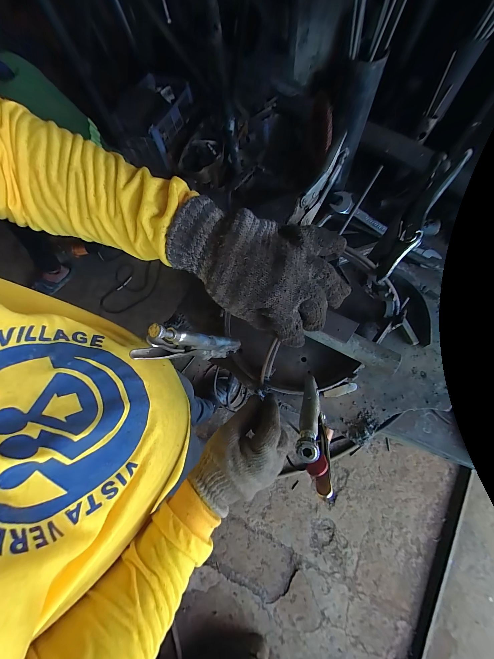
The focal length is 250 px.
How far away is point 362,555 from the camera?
950 mm

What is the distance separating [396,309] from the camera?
33.4 cm

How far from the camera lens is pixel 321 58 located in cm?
136.9

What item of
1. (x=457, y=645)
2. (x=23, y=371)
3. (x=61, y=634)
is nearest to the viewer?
(x=23, y=371)

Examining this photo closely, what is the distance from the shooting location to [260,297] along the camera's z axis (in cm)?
22.7

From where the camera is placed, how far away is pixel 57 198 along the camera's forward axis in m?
0.22

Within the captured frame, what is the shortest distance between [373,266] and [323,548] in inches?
45.70

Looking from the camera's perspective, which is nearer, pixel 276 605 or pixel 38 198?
pixel 38 198

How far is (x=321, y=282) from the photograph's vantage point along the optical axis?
0.25m

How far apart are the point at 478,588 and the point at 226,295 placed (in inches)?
56.74

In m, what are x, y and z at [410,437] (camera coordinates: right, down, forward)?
(0.400, 0.265, 0.611)

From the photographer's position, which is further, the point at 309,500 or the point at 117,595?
the point at 309,500

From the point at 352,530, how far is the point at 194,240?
123.8 centimetres

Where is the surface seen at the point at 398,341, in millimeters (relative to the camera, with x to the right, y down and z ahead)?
(227, 17, 373)

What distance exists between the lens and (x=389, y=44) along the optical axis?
283mm

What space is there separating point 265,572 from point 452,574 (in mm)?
667

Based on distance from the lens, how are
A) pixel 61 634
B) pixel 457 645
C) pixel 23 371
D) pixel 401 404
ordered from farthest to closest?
1. pixel 457 645
2. pixel 401 404
3. pixel 61 634
4. pixel 23 371

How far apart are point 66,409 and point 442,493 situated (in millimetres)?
1333

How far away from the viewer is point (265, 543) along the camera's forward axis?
3.295 ft

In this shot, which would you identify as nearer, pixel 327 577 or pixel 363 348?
pixel 363 348

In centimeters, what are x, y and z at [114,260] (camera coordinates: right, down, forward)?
(-76.1, -39.4, 143.3)

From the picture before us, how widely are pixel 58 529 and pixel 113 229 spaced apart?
0.24m

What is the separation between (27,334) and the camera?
0.20 m
